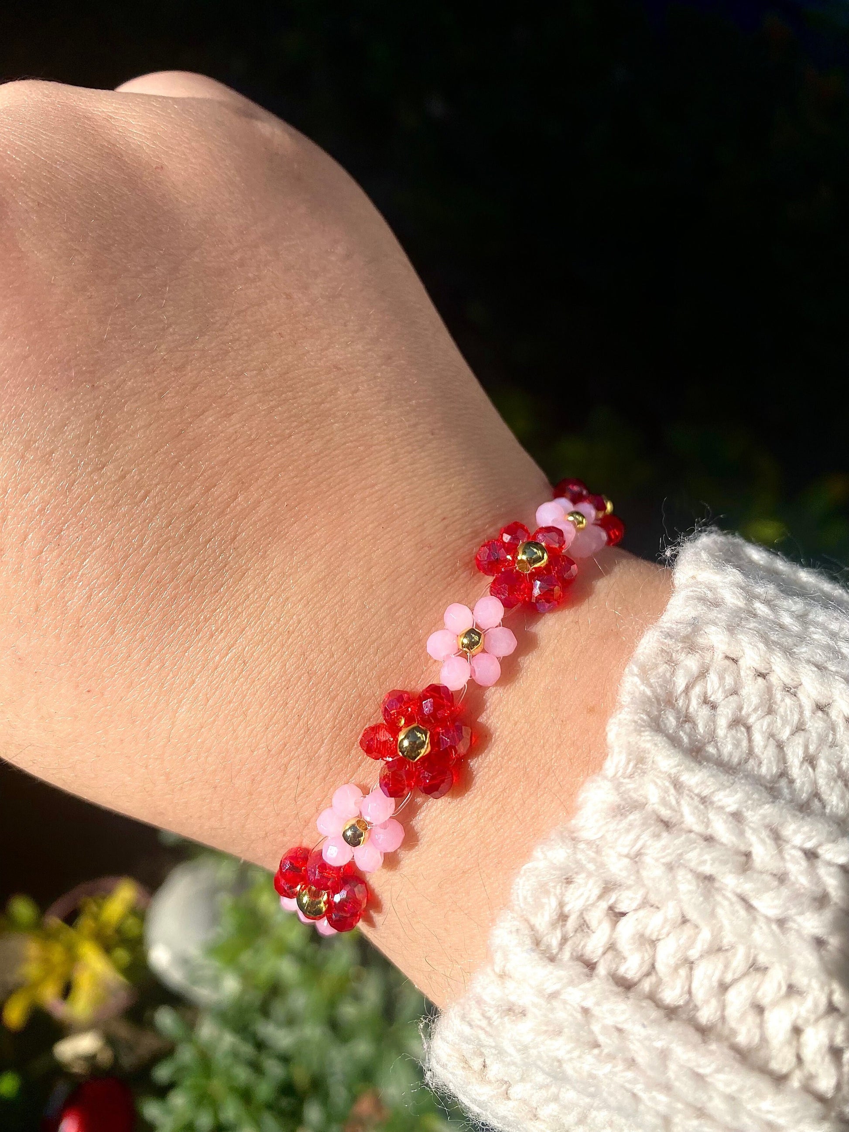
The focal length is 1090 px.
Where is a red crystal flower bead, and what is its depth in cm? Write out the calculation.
Location: (417, 742)
Edge pixels: (402, 797), (429, 684)
Size in pixels = sqrt((429 - 402)^2 + (797 - 684)^2) = 116 px
Physical size ≈ 1.2 cm
Depth = focal length * physical size / size in pixels = 1090 * 1.2 / 116 = 11.3 cm
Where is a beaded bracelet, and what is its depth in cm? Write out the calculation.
Location: (434, 711)
Edge pixels: (301, 918), (583, 483)
Size in pixels = sqrt((583 - 301)^2 + (918 - 483)^2) = 518 px
Physical size ≈ 5.8 cm
Depth = focal length * physical size / size in pixels = 1090 * 5.8 / 518 = 12.2 cm
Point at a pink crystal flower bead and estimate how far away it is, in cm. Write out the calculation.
Location: (471, 644)
Edge pixels: (450, 689), (495, 598)
Size in pixels = sqrt((495 - 450)^2 + (689 - 598)^2) = 102 px
Physical size ≈ 1.1 cm
Depth = focal length * physical size / size in pixels = 1090 * 1.1 / 102 = 11.8 cm
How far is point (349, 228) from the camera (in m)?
0.14
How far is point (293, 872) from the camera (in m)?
0.12
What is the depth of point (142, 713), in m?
0.12
